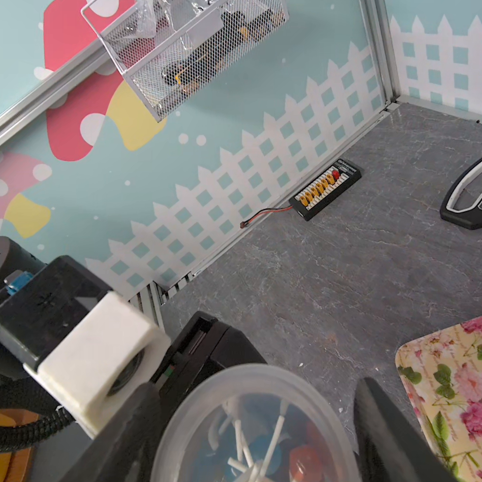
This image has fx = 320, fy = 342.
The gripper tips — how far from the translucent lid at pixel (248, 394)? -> 0.4 centimetres.
